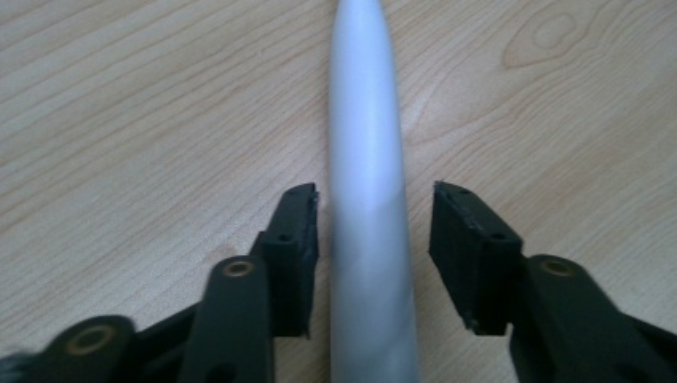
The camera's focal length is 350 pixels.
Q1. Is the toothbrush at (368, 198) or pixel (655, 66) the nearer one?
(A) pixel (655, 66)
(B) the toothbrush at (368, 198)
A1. (B)

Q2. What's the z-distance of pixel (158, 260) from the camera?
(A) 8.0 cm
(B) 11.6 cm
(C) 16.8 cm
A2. (B)

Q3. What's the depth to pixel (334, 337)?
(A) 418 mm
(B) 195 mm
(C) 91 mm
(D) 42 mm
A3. (C)

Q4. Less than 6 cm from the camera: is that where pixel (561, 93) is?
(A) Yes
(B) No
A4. (B)

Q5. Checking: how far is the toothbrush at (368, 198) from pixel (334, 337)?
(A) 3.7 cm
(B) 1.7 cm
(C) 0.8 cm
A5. (A)

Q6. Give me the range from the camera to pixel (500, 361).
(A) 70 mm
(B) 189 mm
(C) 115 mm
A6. (C)

